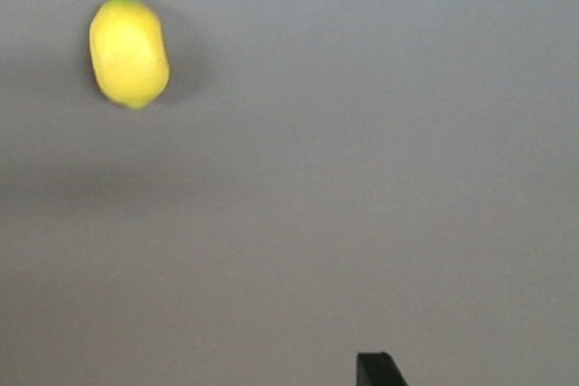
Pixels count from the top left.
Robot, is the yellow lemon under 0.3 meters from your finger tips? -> nope
